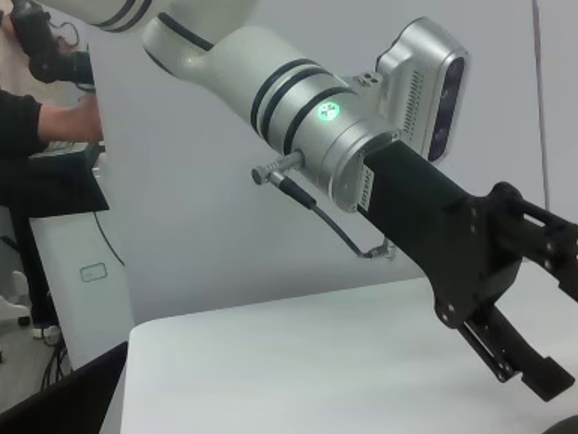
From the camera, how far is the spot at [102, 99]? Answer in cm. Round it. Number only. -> 83
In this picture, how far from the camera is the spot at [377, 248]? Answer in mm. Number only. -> 840
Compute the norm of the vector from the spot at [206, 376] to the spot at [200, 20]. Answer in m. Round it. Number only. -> 0.26
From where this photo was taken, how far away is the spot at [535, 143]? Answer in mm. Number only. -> 874
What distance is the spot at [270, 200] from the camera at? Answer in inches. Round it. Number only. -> 34
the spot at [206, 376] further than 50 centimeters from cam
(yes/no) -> yes
